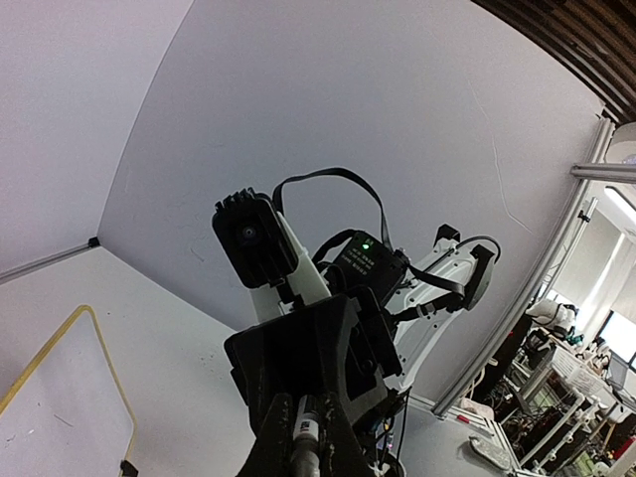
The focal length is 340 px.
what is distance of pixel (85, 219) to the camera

76 cm

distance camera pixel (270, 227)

19 cm

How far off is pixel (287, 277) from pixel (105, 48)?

66 cm

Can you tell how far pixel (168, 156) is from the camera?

77 cm

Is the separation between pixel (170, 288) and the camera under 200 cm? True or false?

true

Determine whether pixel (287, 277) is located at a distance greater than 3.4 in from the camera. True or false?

true

